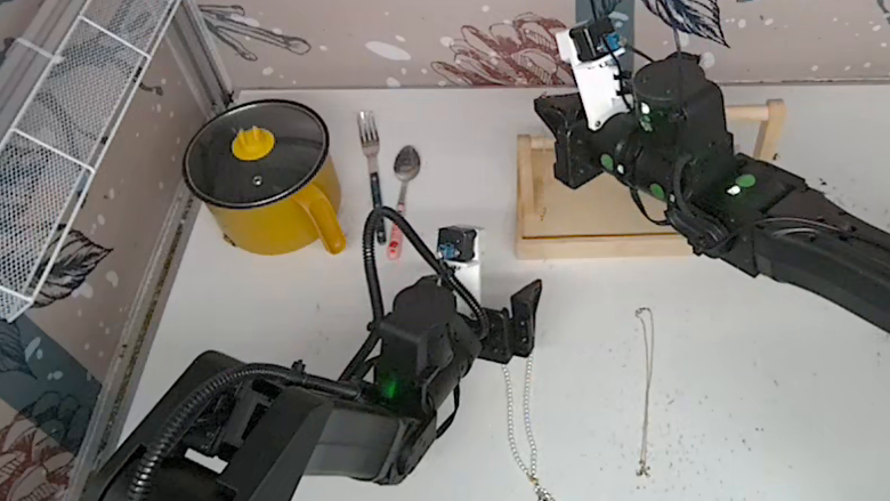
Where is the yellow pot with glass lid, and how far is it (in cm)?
(269, 175), 97.6 cm
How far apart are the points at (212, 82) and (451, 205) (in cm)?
43.6
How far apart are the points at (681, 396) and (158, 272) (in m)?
0.700
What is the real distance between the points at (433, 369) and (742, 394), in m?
0.373
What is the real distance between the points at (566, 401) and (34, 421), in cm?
55.9
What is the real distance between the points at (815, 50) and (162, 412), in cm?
99.5
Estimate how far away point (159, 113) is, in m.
1.134
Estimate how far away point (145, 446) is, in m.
0.484
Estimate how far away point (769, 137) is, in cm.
89.1
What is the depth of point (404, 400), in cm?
73.8
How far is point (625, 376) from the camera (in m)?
0.948
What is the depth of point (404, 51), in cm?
122.5
